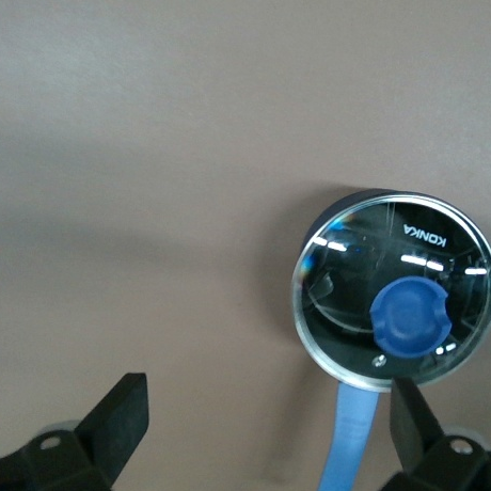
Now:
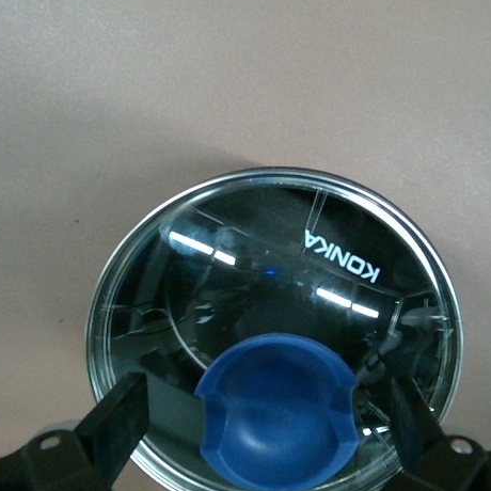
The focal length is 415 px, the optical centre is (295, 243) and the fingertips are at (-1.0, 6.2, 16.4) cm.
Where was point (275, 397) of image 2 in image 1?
[406, 309]
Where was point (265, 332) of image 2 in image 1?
[397, 278]
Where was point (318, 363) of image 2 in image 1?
[426, 291]
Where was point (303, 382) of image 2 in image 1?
[419, 302]
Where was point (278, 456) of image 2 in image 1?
[413, 340]
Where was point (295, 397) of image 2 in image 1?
[416, 310]
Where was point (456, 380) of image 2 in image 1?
out of view
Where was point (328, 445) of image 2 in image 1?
[436, 329]
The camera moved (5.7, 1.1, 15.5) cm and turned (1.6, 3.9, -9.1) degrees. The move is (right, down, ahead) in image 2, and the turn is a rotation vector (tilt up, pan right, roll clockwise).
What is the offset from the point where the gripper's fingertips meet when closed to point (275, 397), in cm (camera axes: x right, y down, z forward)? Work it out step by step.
Match in image 1: (406, 309)
Lens distortion: small
Without the rotation = (406, 309) rotated by (-1.6, -3.9, 9.1) degrees = (364, 334)
Parallax in x = 364 − 275 = 89 px
Pixels from centre = 364 − 295 = 69 px
Depth = (focal length × move right − pixels from centre × move ahead) / parallax = (415 × 5.7 − 69 × 15.5) / 89 = (2365.5 − 1069.5) / 89 = 1296 / 89 = 14.6 cm
Right of the camera = (x − centre x) × depth / focal length = (275 − 295) × 14.6 / 415 = -0.7 cm
Down from the camera = (y − centre y) × depth / focal length = (397 − 243) × 14.6 / 415 = 5.4 cm
Offset = (right, down, depth) − fingertips = (-0.7, 5.4, 14.6) − (-1.0, 6.2, 16.4) = (0.3, -0.8, -1.8) cm
Between the fingers? yes
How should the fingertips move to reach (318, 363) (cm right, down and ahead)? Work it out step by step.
Match in image 1: (426, 291)
Lens distortion: small
Without the rotation = (426, 291) rotated by (-1.6, -3.9, 9.1) degrees = (386, 319)
Parallax in x = 386 − 318 = 68 px
Pixels from centre = 386 − 295 = 91 px
Depth = (focal length × move right − pixels from centre × move ahead) / parallax = (415 × 5.7 − 91 × 15.5) / 68 = (2365.5 − 1410.5) / 68 = 955 / 68 = 14.0 cm
Right of the camera = (x − centre x) × depth / focal length = (318 − 295) × 14.0 / 415 = 0.8 cm
Down from the camera = (y − centre y) × depth / focal length = (363 − 243) × 14.0 / 415 = 4.0 cm
Offset = (right, down, depth) − fingertips = (0.8, 4.0, 14.0) − (-1.0, 6.2, 16.4) = (1.8, -2.2, -2.4) cm
Between the fingers? no
